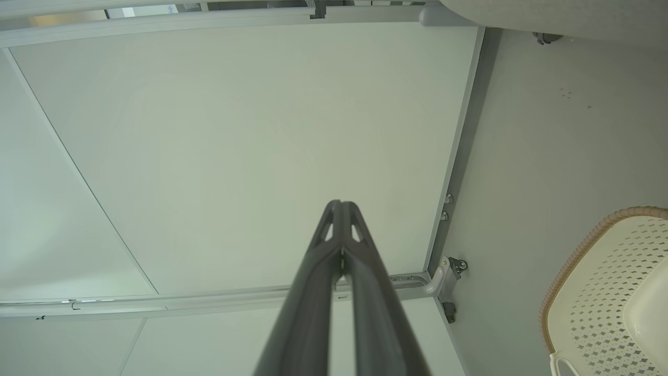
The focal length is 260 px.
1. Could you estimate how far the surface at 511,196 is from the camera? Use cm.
It's roughly 67.9 cm from the lens.
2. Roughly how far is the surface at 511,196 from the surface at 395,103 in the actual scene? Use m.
roughly 0.402 m
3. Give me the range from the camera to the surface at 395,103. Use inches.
28.7 in.
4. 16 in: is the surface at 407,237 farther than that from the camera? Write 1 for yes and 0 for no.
1
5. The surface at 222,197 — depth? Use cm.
Maybe 85.1 cm.
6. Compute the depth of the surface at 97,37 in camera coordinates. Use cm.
I'd estimate 59.2 cm.
